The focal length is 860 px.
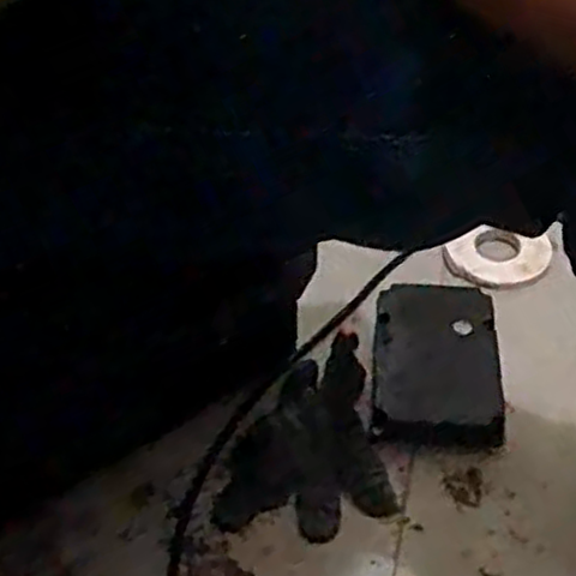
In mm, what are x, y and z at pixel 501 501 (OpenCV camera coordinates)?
(148, 148, 595)

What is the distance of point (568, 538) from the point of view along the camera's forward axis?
0.57m

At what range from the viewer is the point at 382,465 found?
2.033ft

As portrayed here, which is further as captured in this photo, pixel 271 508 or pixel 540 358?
pixel 540 358

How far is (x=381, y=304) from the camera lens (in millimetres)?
716

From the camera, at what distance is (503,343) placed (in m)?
0.68

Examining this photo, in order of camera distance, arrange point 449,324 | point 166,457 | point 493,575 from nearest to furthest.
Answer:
point 493,575 < point 166,457 < point 449,324

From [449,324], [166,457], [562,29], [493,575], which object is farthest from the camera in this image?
[449,324]

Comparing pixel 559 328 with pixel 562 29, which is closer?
pixel 562 29

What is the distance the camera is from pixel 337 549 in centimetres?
57.8

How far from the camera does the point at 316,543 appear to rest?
0.58 meters

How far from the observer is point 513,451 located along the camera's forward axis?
61.9 centimetres

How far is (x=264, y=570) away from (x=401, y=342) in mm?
213

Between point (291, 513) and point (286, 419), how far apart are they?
70 millimetres

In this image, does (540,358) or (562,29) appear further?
(540,358)

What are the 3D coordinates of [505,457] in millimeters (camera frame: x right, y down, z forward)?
(157, 122, 615)

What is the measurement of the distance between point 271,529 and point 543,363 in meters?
0.25

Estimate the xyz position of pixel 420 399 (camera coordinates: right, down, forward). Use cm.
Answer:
(10.3, 8.6, 66.0)

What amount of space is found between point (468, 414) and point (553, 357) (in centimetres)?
9.2

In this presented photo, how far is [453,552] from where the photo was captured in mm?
572

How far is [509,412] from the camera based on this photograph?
2.097 feet

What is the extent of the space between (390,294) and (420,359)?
66 millimetres

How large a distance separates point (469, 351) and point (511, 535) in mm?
152
